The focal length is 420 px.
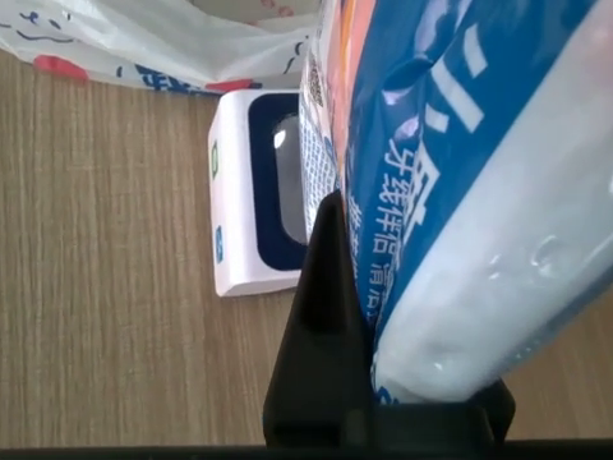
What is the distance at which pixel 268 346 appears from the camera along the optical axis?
0.21m

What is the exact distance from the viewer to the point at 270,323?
0.21m

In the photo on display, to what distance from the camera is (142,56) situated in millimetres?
218

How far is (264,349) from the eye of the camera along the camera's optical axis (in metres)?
0.21

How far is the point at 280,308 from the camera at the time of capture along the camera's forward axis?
0.716 feet

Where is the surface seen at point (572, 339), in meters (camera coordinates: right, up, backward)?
(0.170, -0.070, -0.260)

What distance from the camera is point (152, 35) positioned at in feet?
0.70

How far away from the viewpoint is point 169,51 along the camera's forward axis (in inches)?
8.49

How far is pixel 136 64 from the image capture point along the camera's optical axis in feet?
0.73
